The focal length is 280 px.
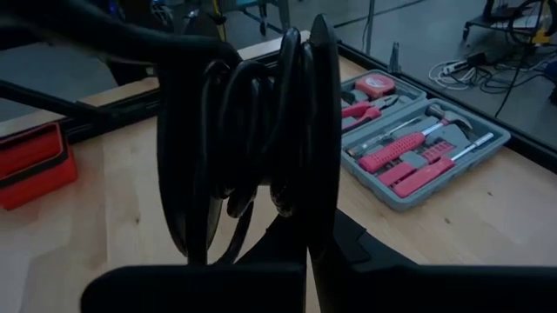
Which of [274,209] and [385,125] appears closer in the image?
[274,209]

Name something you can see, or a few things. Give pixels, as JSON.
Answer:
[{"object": "cable", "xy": [235, 130]}]

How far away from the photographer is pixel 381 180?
13.39 inches

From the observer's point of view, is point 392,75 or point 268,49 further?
point 268,49

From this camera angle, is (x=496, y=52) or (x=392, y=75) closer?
(x=392, y=75)

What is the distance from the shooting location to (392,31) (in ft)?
9.23

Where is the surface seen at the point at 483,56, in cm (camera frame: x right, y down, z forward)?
(152.4, -76.6, 210.7)

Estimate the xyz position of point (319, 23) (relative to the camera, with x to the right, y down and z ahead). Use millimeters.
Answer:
(11, -40, 83)

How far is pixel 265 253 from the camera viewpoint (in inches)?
2.43

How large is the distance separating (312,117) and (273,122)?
0.045ft

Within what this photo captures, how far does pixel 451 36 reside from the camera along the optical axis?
2567 mm

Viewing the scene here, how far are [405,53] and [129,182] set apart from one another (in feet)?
8.43

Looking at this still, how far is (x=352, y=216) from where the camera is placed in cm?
33.1

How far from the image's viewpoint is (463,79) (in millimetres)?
1990

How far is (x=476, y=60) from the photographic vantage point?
2098 millimetres

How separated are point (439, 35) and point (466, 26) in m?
0.22

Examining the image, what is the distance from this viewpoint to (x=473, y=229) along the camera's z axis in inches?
11.91

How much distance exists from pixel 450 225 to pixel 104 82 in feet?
9.32
